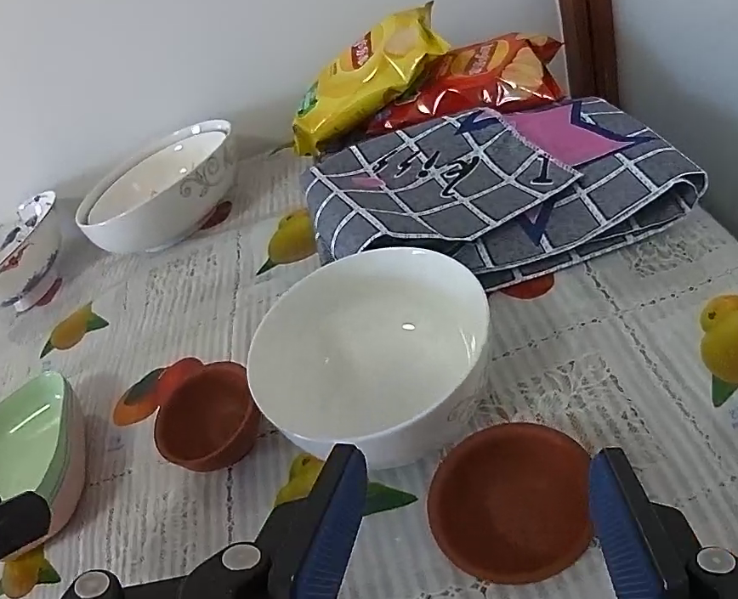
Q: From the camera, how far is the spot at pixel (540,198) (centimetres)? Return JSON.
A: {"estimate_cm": 32.8}
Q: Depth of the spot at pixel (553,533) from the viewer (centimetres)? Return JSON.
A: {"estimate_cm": 18.4}
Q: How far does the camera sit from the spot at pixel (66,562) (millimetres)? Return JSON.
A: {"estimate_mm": 271}
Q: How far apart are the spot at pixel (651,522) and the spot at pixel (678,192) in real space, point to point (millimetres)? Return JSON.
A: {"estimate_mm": 288}
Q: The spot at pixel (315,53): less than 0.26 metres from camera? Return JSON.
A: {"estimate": false}
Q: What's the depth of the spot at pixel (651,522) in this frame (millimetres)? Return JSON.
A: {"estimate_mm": 75}
